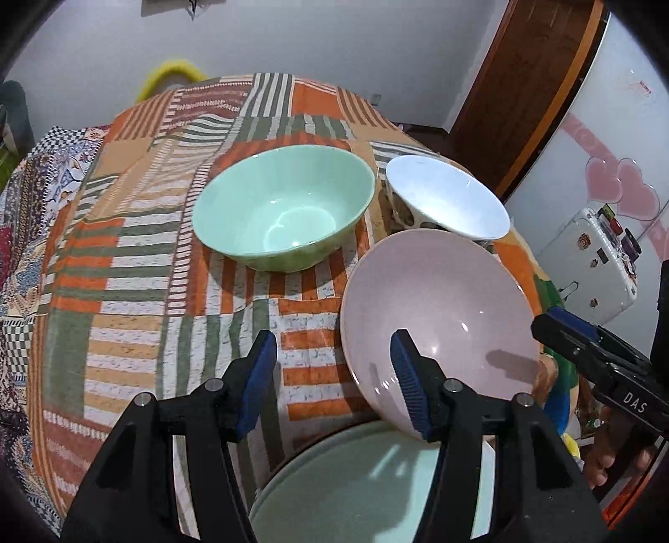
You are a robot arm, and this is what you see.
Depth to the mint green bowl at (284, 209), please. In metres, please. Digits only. 0.23
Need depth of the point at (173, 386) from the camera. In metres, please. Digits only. 0.15
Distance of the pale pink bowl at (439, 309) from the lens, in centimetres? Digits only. 19
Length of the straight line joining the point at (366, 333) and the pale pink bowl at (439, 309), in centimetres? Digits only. 8
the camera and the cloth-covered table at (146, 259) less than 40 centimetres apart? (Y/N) Y
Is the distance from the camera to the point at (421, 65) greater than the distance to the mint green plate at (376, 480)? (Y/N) Y
